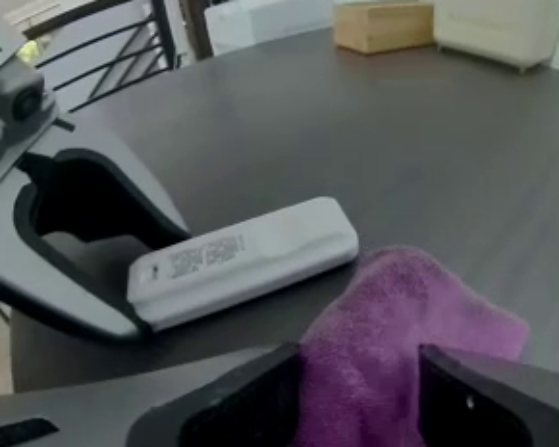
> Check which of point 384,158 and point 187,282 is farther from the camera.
Point 384,158.
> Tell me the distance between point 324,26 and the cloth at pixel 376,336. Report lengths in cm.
85.5 cm.
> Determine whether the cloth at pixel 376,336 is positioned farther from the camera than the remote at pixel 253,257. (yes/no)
No.
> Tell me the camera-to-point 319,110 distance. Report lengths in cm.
31.6 cm.
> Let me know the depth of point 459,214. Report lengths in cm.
17.2 cm.
